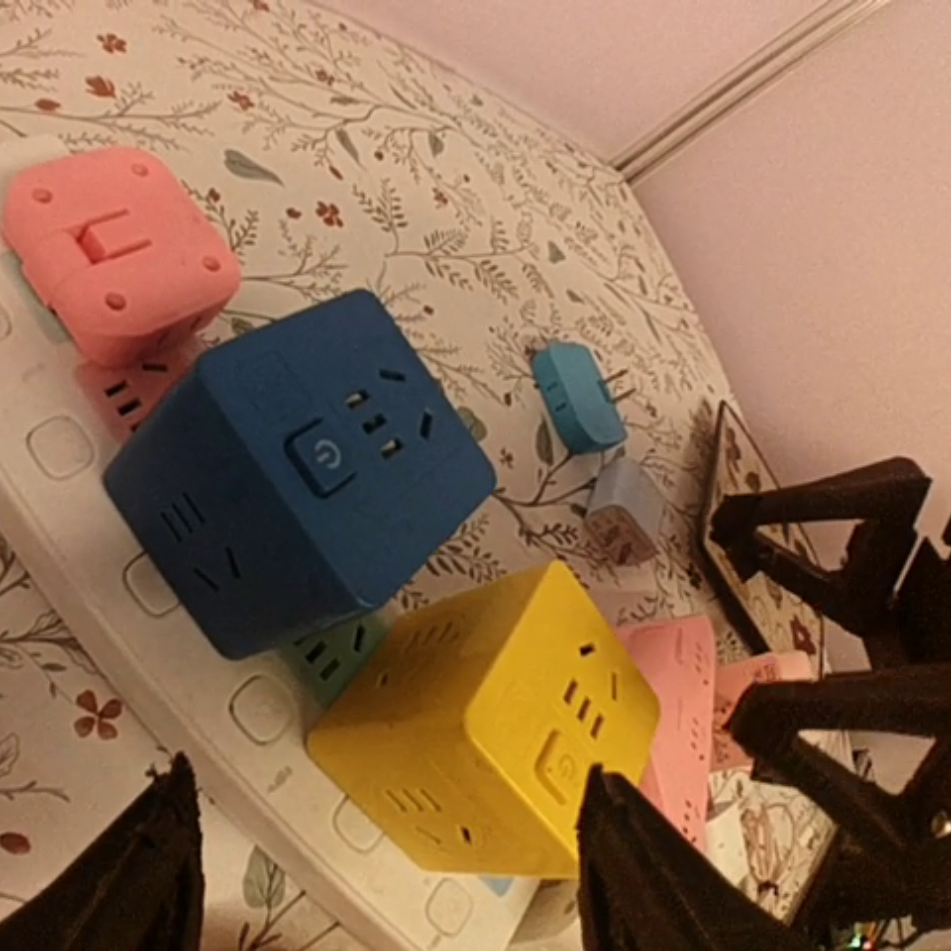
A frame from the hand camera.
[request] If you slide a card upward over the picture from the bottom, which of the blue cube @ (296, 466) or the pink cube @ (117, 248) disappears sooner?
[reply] The blue cube
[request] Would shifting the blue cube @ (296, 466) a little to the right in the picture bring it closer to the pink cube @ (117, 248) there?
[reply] No
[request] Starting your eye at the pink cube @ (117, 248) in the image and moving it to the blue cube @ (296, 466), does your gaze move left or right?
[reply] Right
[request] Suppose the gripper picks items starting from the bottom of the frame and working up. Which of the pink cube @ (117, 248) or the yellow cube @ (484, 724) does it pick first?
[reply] The yellow cube
